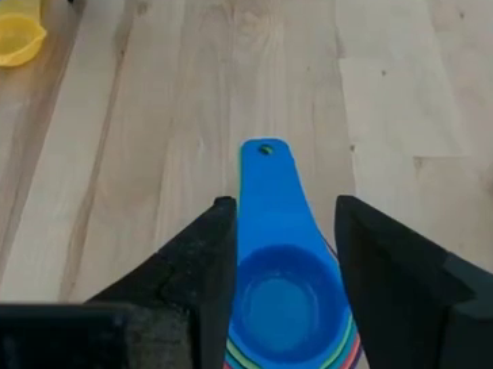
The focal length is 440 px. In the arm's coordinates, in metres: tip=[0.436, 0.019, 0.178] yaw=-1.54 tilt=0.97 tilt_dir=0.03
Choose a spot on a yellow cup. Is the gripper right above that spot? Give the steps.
Yellow cup: at (10, 35)
Spot straight below the gripper: (263, 325)
Offset right in the picture ≈ -0.204 m
Offset up in the picture ≈ 0.230 m
Picture right, in the arm's axes = (cos(yaw), sin(yaw)) = (cos(-1.54), sin(-1.54)) = (0.031, -1.000)
Picture up, in the arm's axes = (-sin(yaw), cos(yaw)) = (1.000, 0.031)
Move = offset right × picture right + offset up × picture up = -0.204 × (0.031, -1.000) + 0.230 × (1.000, 0.031) = (0.224, 0.211) m
Goal = tip + move = (0.436, 0.019) + (0.224, 0.211) = (0.660, 0.230) m
Length of the move = √(0.224² + 0.211²) = 0.308 m
Lined up (within 0.02 m)? 0.308 ≥ 0.02, so no
